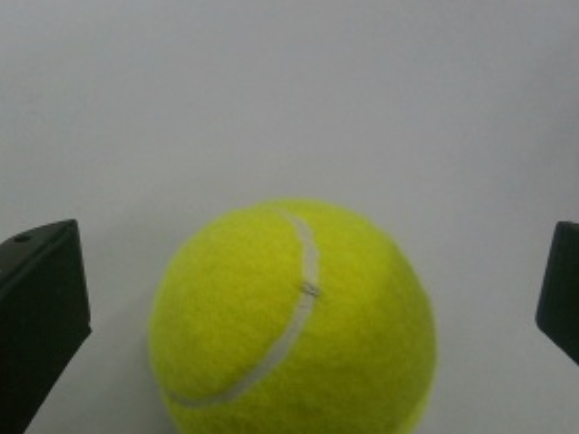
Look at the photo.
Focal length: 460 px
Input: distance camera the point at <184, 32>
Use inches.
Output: 7.5 in
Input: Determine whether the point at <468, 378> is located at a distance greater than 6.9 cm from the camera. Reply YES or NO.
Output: YES
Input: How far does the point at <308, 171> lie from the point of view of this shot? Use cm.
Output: 18.0 cm
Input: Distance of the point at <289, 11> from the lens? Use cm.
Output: 21.7 cm
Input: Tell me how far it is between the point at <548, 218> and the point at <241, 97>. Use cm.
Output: 14.8 cm
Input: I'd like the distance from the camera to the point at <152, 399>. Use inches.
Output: 5.0 in
